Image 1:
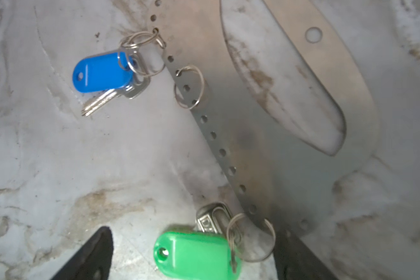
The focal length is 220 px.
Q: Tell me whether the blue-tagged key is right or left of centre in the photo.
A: Left
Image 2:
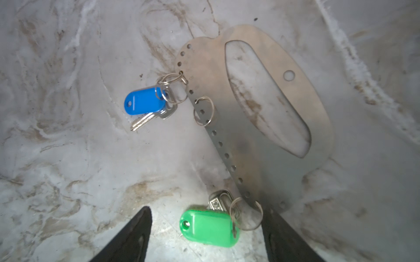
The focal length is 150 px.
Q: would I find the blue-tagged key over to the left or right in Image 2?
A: Left
